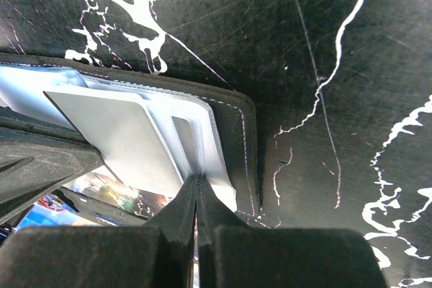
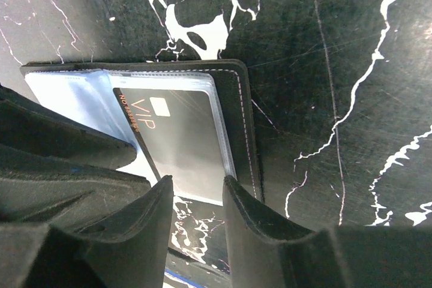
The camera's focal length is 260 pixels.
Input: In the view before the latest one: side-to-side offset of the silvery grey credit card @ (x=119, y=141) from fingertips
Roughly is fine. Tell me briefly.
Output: Approximately 3 cm left.
